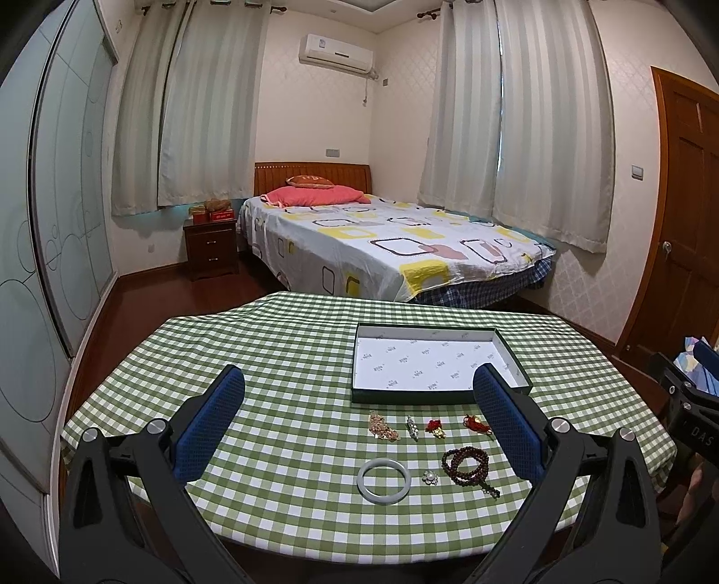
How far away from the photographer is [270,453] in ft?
1.060

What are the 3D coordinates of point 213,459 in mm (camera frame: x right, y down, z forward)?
(-205, 236, 293)

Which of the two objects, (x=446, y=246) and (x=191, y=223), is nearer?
(x=446, y=246)

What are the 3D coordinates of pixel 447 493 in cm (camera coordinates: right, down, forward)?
(11.4, 26.4, 27.6)

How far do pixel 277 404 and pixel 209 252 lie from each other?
2069mm

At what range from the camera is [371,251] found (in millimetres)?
988

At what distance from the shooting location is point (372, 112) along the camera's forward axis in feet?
9.331

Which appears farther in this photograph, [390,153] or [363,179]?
[363,179]

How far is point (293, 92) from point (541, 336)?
2.967 meters

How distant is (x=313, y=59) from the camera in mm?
2153

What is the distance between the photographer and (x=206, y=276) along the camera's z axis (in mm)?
2136

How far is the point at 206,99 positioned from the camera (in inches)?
68.28

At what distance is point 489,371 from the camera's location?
9.8cm

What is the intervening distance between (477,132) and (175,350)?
2318 mm

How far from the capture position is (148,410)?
1.111 ft

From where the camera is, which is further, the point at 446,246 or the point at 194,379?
the point at 446,246

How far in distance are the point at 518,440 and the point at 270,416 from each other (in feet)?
1.321

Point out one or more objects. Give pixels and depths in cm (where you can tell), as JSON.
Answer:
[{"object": "pearl flower", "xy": [430, 477], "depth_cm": 29.6}, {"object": "nightstand", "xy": [211, 245], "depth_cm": 206.3}, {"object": "empty dark green box", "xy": [438, 398], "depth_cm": 42.2}, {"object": "bed", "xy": [387, 243], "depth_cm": 112.8}, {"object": "brown bead bracelet", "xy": [465, 463]}, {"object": "pale jade bangle", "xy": [383, 479]}]
